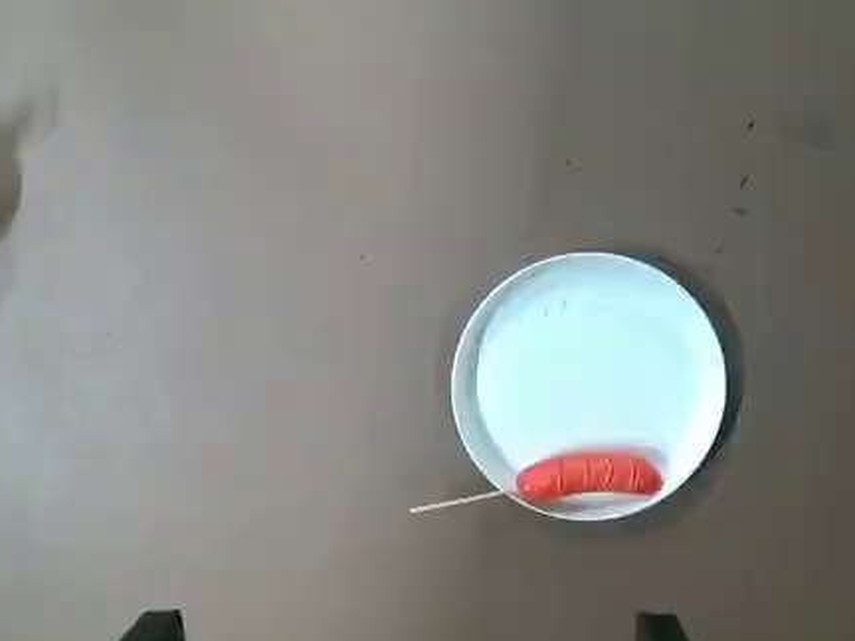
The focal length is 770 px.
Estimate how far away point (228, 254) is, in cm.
54.4
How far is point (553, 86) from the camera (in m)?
0.511
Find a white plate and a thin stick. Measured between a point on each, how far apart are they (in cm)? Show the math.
White plate: at (588, 349), depth ~ 52.8 cm
Thin stick: at (487, 495), depth ~ 54.7 cm
Offset in the image plane ~ 12.5 cm
Depth offset = 54.7 - 52.8 = 1.9 cm
Total distance = sqrt(offset in the image plane**2 + depth offset**2) = sqrt(12.5**2 + 1.9**2) = 12.6 cm
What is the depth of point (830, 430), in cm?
52.5
